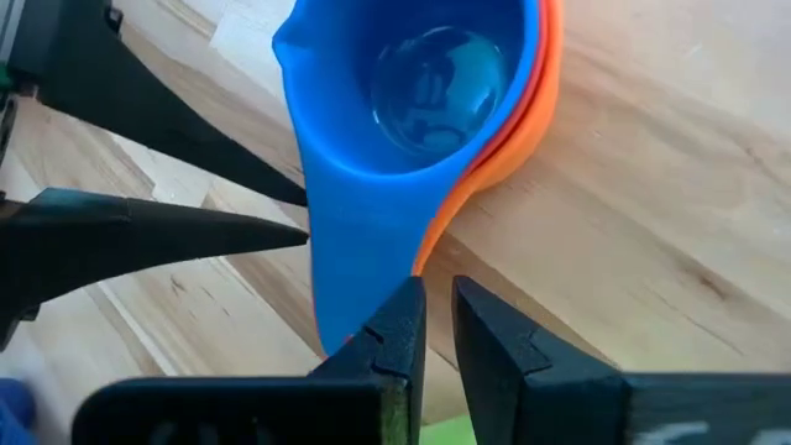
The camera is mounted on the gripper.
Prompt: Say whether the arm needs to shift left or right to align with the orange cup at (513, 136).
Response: Right.

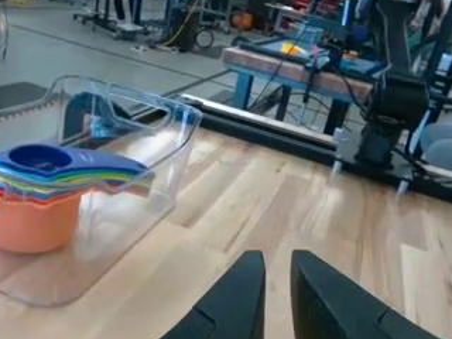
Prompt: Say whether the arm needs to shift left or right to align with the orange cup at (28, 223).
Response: Left.

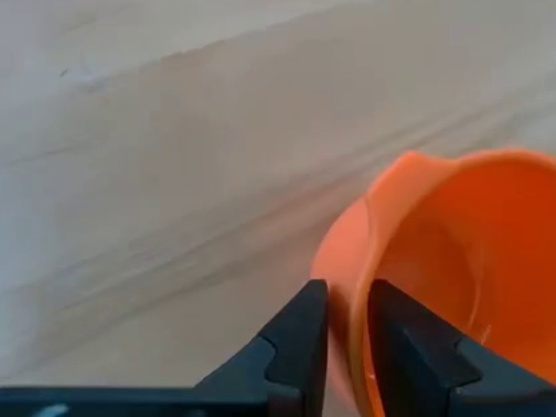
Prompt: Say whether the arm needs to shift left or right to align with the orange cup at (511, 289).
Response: Right.

